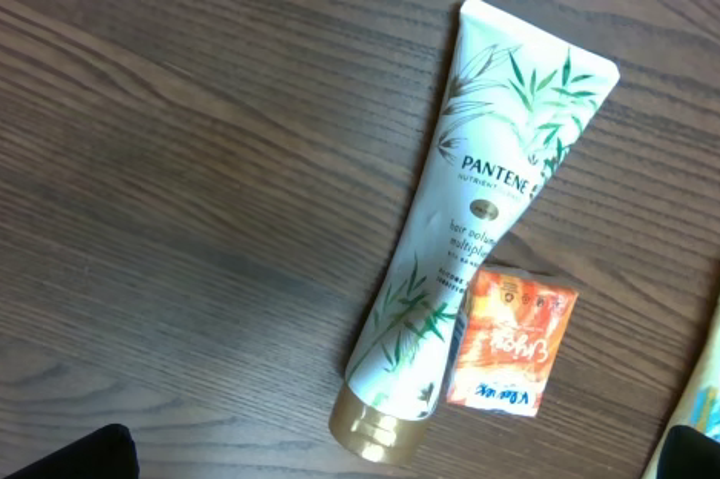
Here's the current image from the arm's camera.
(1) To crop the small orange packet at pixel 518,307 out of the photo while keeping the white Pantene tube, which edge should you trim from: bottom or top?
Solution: bottom
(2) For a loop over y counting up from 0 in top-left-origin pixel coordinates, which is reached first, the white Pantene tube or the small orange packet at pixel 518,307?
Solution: the white Pantene tube
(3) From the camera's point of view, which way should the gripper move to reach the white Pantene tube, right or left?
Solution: right
